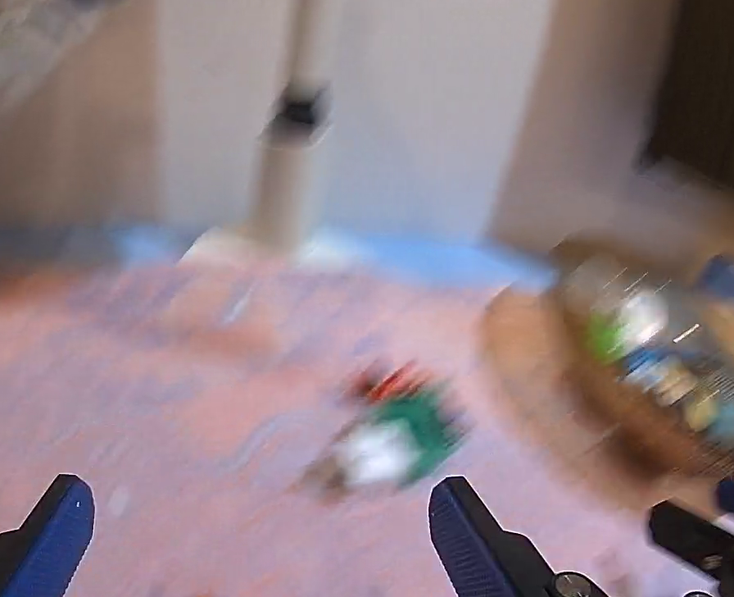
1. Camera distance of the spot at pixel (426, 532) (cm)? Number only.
22.8
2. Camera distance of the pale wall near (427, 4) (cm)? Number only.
38.6
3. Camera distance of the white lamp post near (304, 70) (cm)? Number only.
31.4
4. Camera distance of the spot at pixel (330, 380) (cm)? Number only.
29.6
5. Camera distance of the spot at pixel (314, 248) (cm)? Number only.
39.8
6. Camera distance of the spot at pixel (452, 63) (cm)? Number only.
42.5
